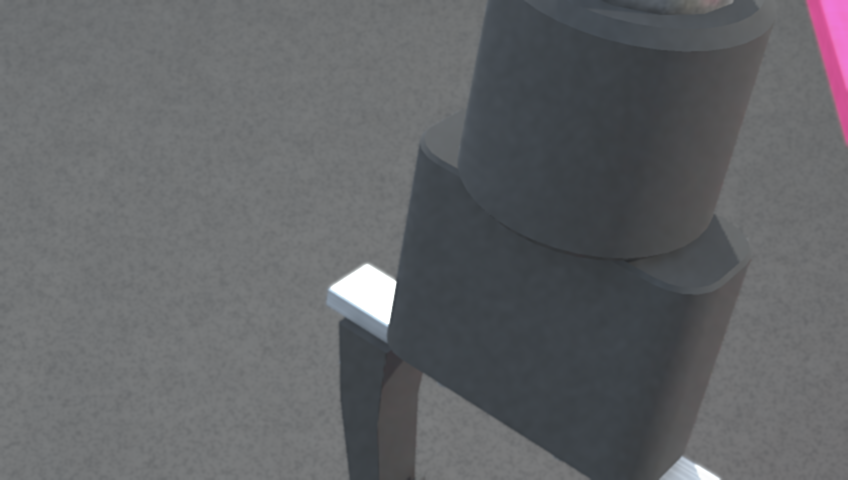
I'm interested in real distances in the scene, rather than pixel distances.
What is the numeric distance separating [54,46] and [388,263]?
2.636 ft

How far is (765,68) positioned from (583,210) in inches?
93.49

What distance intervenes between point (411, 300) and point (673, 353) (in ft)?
0.22

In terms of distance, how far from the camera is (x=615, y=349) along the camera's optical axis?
1.067ft

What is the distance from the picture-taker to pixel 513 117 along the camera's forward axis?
30.2 centimetres

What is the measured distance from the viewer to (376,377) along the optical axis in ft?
1.27

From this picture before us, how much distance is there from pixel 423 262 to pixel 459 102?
2.16 metres

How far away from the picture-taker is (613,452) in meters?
0.34

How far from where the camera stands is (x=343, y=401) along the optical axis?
402 mm

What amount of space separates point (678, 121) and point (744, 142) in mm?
2188

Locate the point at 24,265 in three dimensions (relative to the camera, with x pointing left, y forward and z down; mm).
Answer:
(564, 2159, 36)

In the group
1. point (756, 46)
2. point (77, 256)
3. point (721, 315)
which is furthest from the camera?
point (77, 256)

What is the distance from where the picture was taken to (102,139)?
239.7 cm

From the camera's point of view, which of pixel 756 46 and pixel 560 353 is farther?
pixel 560 353

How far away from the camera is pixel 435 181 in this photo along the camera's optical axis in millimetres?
338

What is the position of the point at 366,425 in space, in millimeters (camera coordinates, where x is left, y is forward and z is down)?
(15, 400, 49)

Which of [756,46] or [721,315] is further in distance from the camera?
[721,315]

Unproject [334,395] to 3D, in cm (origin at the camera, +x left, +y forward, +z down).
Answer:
(11.6, 197.3, 20.1)

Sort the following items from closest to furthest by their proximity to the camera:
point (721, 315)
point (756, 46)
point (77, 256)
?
point (756, 46)
point (721, 315)
point (77, 256)

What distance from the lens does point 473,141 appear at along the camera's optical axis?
317 millimetres

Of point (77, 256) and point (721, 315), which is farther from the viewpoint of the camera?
point (77, 256)

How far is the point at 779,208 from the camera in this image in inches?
90.45

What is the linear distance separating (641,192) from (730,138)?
23 mm
